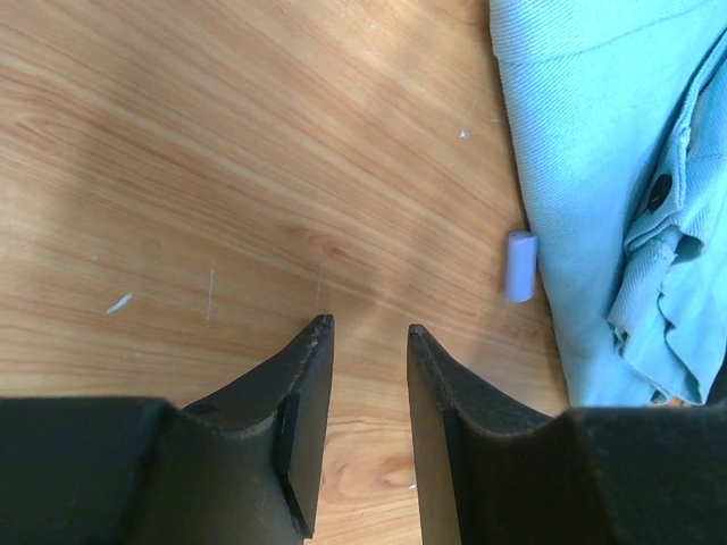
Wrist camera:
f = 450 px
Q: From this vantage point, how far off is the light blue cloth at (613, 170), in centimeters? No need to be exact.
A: 19 cm.
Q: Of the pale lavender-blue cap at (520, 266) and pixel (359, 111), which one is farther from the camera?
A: The pale lavender-blue cap at (520, 266).
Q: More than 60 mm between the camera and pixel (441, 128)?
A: Yes.
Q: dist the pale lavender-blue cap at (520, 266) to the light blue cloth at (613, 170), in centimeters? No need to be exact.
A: 6 cm.
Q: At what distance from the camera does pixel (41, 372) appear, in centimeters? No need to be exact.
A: 10 cm.
